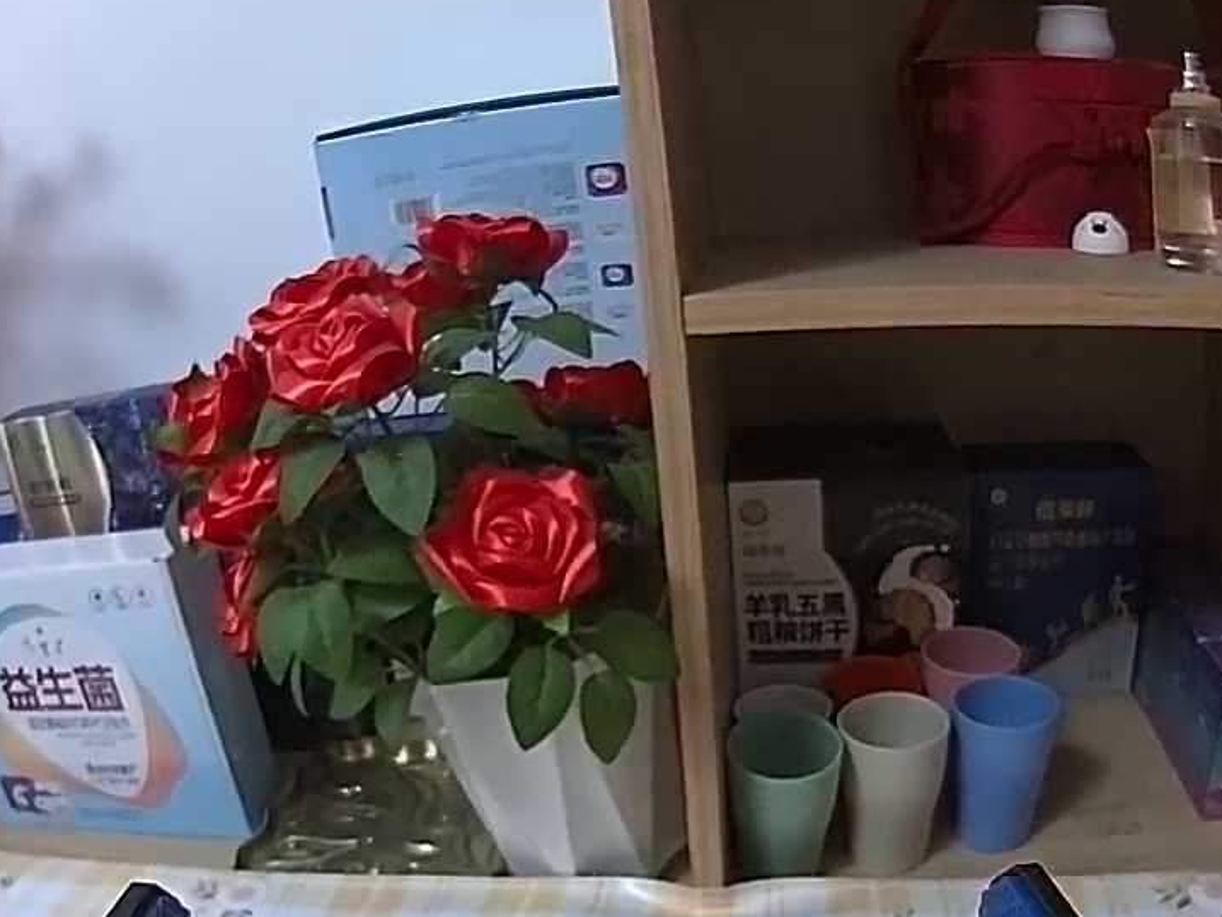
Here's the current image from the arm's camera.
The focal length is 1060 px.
Is the green cup at [778, 759] small enough across to fit between gripper fingers set to 150 mm?
yes
Is the green cup at [778, 759] on the right-hand or left-hand side of the blue cup at [1004, 720] in this picture?
left
